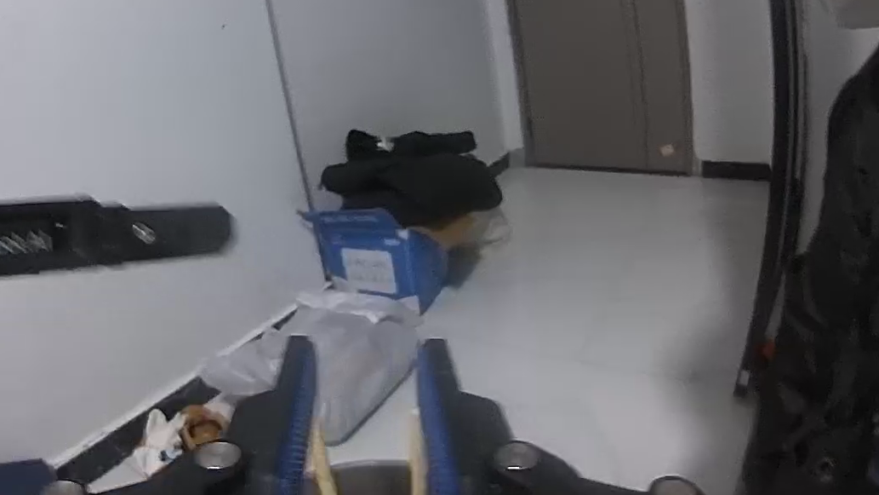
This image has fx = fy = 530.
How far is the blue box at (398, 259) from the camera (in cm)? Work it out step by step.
Actual span ≈ 38.7 cm
Edges: (316, 235), (446, 274)
Span in the image = sqrt((446 - 316)^2 + (274 - 235)^2) = 136 px
Distance = focal length * actual span / span in the image = 530 * 38.7 / 136 = 150.8 cm
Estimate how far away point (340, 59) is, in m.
1.52
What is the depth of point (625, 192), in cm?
198.3
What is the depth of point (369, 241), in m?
1.38
